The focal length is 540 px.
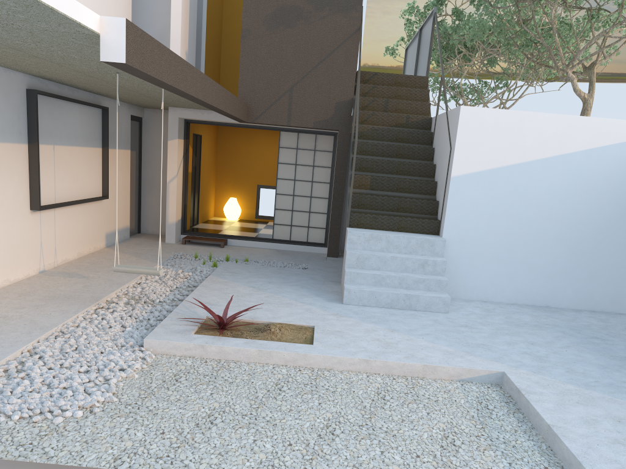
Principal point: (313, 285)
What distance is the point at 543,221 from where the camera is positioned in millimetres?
6391

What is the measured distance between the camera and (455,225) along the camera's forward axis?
6424mm

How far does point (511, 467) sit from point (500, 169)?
411 cm

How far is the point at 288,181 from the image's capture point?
9225 millimetres

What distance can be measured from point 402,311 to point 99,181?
15.7 ft

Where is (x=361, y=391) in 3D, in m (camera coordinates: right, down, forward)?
(0.35, 0.78, 3.94)

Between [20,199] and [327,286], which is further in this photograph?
[327,286]

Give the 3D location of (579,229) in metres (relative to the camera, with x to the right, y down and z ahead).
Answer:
(3.16, -0.67, 6.40)

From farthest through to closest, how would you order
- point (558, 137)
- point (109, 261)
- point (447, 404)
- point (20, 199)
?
1. point (109, 261)
2. point (558, 137)
3. point (20, 199)
4. point (447, 404)

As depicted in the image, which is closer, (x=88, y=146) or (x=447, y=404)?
(x=447, y=404)

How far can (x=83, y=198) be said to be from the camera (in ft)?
23.8

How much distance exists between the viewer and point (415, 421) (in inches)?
140

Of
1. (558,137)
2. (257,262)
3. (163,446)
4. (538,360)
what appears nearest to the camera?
(163,446)

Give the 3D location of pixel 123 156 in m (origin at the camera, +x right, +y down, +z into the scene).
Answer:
(-3.02, -2.05, 8.58)

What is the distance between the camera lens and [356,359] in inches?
169

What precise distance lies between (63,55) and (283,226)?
17.9 ft

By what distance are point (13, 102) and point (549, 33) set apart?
808 centimetres

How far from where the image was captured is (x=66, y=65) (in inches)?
186

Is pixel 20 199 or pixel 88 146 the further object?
pixel 88 146

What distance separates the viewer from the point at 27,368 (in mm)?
3788

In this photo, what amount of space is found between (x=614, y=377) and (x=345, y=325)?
2.29 m

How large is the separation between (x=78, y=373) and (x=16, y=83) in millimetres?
3493

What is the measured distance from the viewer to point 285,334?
15.4 ft
